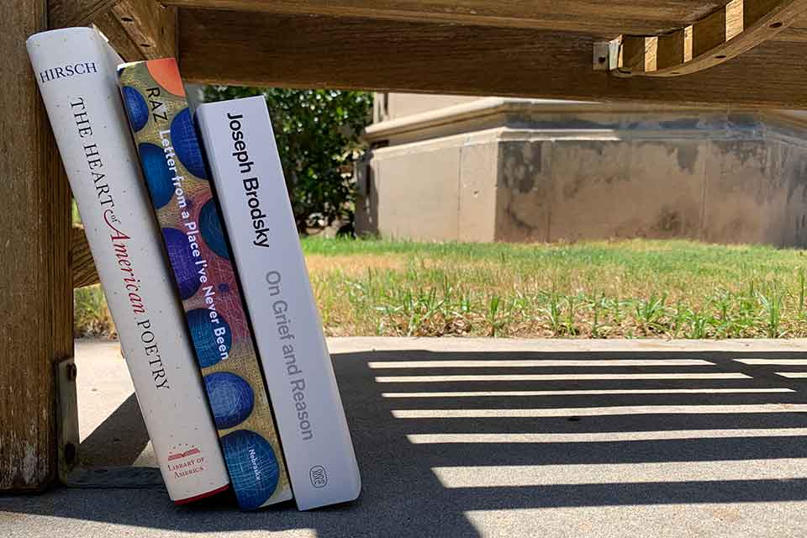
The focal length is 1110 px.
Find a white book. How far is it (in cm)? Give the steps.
Position in the image: (128, 253)
Endpoints: (60, 31), (202, 495)
Size in the image = √((202 - 60)² + (495 - 31)²) = 485 px
Physical size ≈ 23.5 cm
Distance from the camera = focal length × physical size / size in the image = 1110 × 23.5 / 485 = 53.8 cm
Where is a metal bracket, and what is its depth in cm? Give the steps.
Position in the image: (67, 418)
Endpoints: (65, 359), (65, 480)
Size in the image = 480 - 359 = 121 px
Physical size ≈ 6.2 cm
Distance from the camera = focal length × physical size / size in the image = 1110 × 6.2 / 121 = 56.9 cm
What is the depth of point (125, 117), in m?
0.546
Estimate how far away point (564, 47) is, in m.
0.837
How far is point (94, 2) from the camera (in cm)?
55.9
